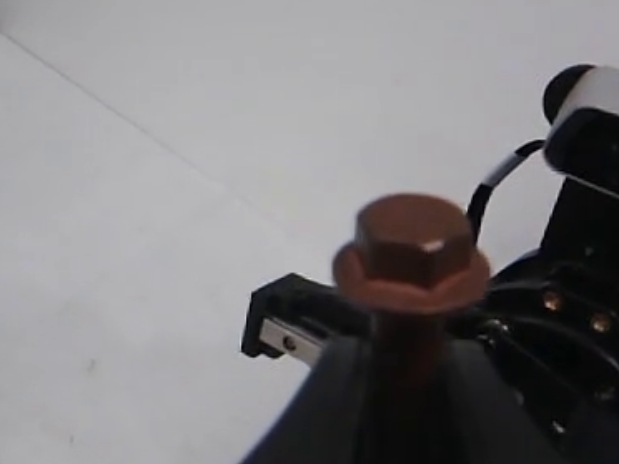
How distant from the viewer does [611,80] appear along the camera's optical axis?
0.624ft

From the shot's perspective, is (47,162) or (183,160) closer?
(47,162)

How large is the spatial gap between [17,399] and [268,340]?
294 mm

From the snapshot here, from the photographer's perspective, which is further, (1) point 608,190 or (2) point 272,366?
(2) point 272,366

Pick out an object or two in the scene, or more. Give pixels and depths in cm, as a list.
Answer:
- bolt (408, 256): 10.0 cm

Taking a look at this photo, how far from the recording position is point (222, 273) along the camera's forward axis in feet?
2.25

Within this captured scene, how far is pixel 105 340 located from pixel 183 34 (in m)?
0.33

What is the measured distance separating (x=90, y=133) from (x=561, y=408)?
26.13 inches

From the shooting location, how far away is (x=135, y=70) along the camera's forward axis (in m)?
0.80

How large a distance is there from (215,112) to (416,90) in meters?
0.20

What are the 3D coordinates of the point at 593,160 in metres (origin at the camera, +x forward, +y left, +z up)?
(0.195, -0.069, 0.017)

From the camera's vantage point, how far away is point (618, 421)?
0.17m

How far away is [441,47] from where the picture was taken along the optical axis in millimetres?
670

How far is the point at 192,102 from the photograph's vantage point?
0.79 metres

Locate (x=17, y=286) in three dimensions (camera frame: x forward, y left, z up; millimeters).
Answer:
(557, 186, -34)

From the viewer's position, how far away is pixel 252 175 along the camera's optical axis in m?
0.79

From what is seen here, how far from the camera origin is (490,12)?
2.104ft

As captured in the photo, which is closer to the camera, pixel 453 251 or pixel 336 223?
pixel 453 251
